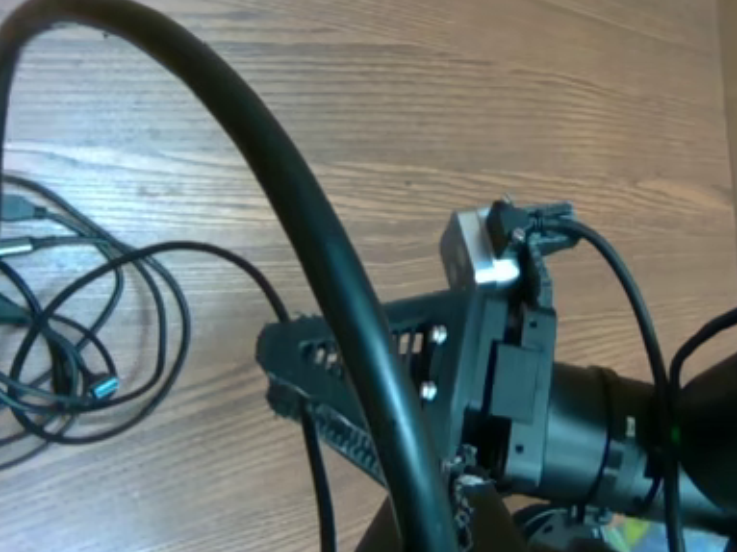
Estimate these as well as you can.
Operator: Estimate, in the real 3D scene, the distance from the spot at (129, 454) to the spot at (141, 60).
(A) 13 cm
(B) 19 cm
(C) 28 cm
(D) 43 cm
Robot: (C)
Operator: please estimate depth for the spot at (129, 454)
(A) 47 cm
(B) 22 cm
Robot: (A)
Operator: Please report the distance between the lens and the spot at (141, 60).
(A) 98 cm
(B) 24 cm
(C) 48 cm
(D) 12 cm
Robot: (C)
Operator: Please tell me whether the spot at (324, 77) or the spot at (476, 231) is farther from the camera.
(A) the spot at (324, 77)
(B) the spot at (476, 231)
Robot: (A)
